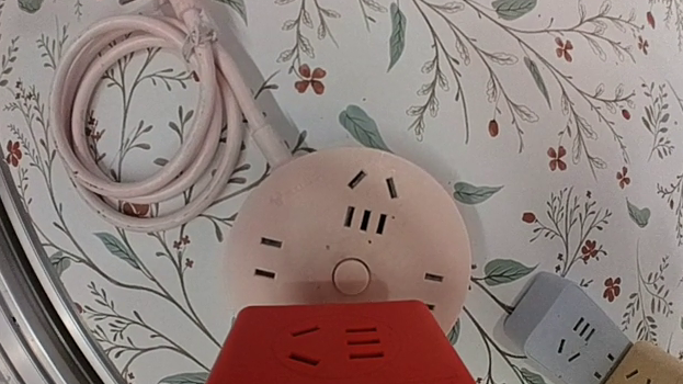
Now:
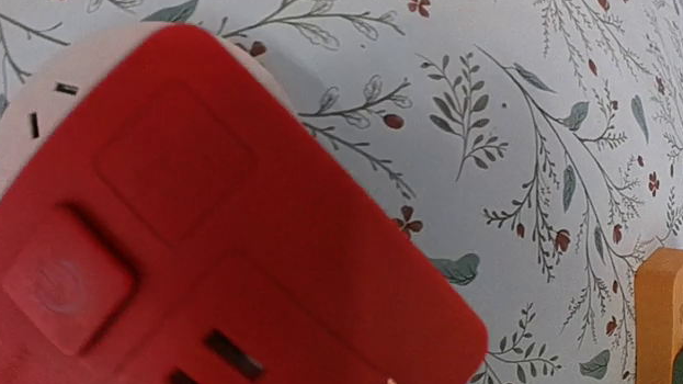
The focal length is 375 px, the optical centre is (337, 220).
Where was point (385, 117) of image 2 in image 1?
[623, 111]
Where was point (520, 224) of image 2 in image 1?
[672, 200]
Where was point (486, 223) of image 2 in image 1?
[657, 192]
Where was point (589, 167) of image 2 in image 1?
out of view
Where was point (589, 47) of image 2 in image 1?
out of view
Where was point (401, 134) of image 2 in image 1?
[629, 123]
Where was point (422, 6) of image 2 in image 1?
[644, 46]
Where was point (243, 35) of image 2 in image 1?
[562, 34]
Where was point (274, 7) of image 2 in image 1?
[576, 22]
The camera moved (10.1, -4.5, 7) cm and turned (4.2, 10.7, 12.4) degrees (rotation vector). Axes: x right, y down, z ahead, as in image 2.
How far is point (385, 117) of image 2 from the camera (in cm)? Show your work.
In image 1: (623, 111)
Lens distortion: too large to triangulate
Depth by eye: about 13.4 cm
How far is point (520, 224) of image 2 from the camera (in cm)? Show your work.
In image 1: (672, 200)
Lens distortion: too large to triangulate
Depth by eye: about 15.2 cm
